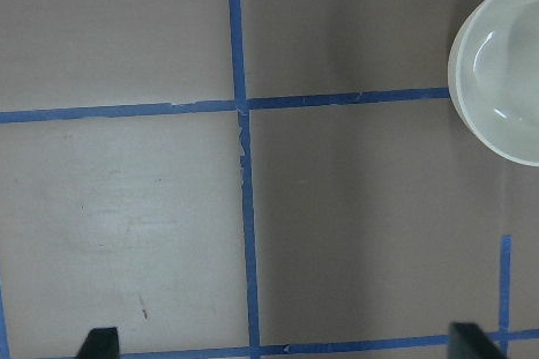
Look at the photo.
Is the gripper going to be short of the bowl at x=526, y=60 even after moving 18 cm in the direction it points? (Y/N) Y
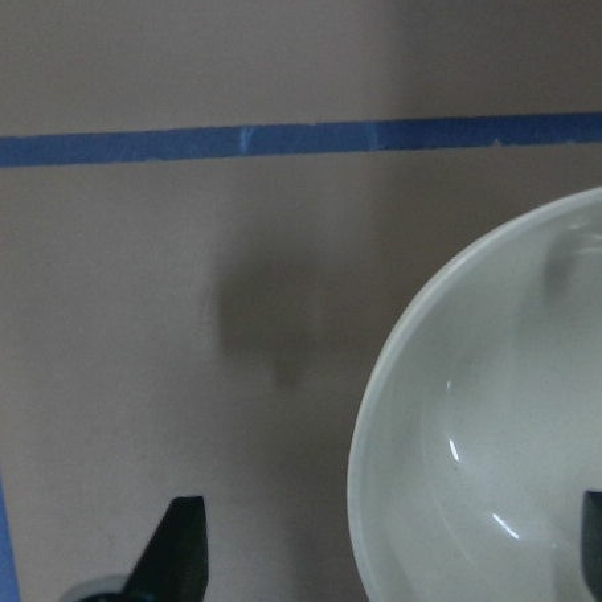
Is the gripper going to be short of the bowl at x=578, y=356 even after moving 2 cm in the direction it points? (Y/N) Y
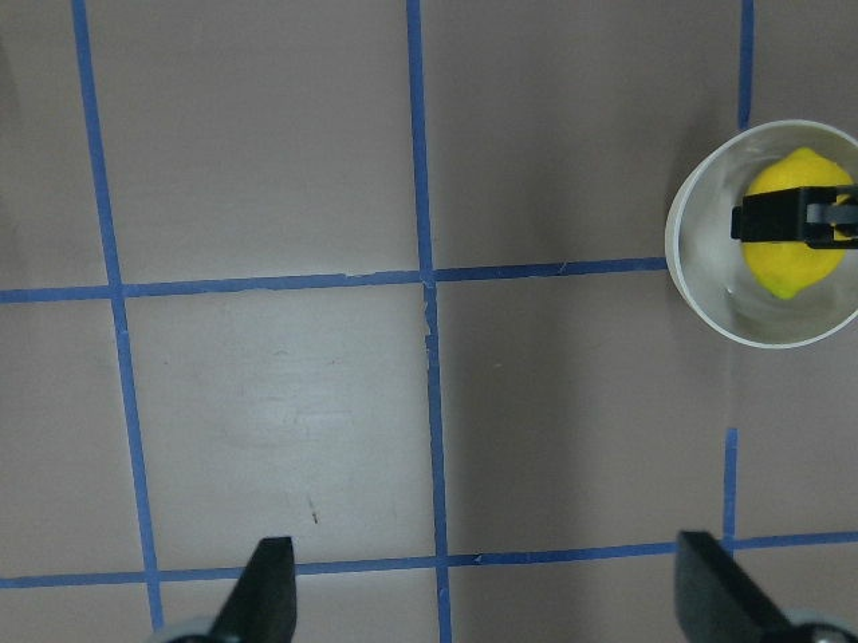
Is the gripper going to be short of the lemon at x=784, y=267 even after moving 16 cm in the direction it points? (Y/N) Y
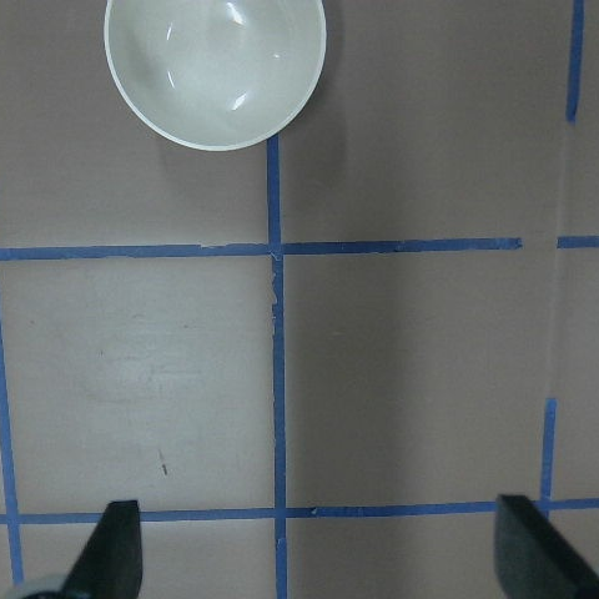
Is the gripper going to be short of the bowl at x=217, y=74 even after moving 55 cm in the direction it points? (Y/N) N
